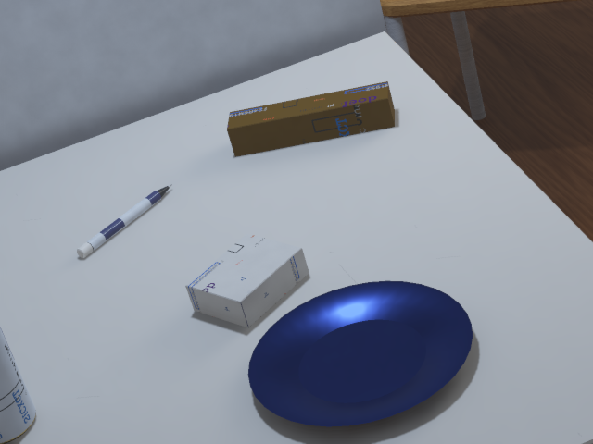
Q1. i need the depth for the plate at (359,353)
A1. Roughly 1.42m.

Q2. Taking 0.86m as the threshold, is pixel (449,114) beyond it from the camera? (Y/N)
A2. Y.

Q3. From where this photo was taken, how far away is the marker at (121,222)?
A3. Roughly 1.72m.

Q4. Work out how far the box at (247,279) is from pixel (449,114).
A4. Roughly 0.38m.

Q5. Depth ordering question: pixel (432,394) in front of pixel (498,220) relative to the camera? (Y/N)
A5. Y.

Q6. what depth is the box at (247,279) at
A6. Roughly 1.51m.

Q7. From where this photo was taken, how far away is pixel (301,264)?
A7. Roughly 1.54m.

